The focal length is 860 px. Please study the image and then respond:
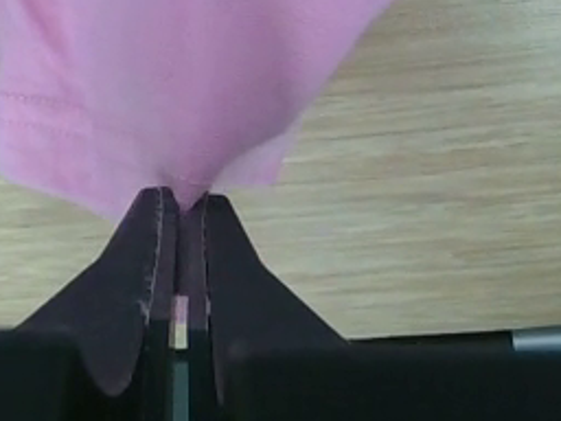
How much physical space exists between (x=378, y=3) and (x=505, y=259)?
80 millimetres

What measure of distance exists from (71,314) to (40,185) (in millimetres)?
152

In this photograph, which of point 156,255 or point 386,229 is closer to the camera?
point 156,255

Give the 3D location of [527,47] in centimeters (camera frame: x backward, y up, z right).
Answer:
(-21.4, 4.1, 6.1)

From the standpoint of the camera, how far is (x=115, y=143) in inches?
8.74

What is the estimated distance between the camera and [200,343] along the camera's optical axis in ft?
0.281

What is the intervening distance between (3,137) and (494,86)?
5.13 inches

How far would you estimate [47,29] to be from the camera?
0.686ft

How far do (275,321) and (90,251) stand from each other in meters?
0.164

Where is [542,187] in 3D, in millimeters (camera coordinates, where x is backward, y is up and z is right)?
(-231, 7, 68)

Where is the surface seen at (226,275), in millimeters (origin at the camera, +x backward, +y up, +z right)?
(-105, -8, -7)

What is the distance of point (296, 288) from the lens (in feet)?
0.816

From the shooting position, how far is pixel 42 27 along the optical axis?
20.9 centimetres

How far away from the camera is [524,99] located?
22.1 centimetres

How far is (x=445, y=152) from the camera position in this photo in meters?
0.228

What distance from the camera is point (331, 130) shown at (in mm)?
226

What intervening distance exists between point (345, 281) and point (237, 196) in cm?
3.9

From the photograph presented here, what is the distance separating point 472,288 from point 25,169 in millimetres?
128

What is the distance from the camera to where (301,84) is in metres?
0.219

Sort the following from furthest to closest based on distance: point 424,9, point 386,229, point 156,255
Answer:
point 386,229 → point 424,9 → point 156,255

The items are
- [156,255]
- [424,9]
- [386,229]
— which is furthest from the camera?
[386,229]
